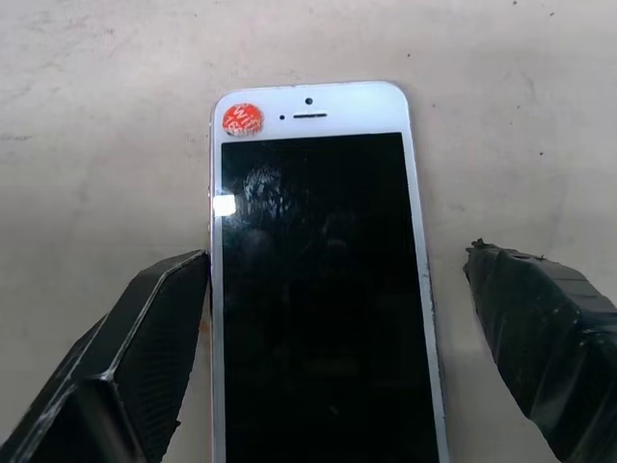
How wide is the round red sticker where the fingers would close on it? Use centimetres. about 1.1 centimeters
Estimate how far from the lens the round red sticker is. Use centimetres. about 10.5 centimeters
